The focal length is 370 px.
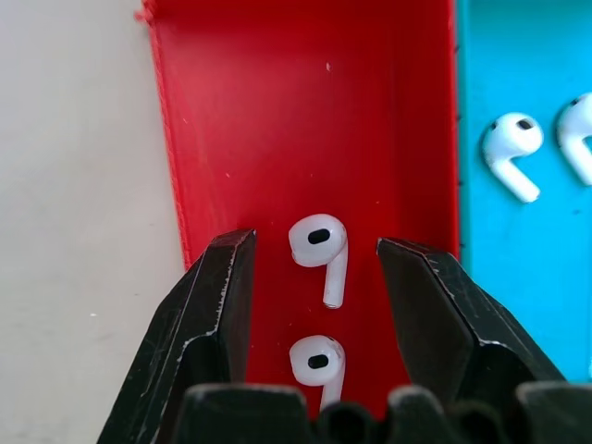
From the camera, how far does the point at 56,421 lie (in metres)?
0.11

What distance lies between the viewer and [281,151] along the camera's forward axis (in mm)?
108

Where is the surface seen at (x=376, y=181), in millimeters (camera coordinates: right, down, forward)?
(27, -12, 111)

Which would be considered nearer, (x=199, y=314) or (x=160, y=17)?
(x=199, y=314)

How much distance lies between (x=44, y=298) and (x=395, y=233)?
108 millimetres

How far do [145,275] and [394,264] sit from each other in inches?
2.85

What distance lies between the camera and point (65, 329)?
0.11m

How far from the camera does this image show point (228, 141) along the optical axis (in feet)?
0.35

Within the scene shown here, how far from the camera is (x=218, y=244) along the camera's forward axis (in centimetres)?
8.9

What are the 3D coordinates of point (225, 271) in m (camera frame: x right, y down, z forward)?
(-0.013, 0.010, 0.073)

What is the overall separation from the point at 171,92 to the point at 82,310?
7.1 centimetres

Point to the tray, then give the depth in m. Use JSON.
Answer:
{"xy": [240, 111], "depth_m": 0.105}

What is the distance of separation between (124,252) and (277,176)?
0.167 feet

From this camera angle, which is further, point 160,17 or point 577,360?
point 577,360

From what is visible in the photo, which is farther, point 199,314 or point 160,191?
point 160,191

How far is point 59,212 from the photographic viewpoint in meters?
0.10

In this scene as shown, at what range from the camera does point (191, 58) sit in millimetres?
101

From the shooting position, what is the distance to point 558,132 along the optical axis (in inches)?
4.66
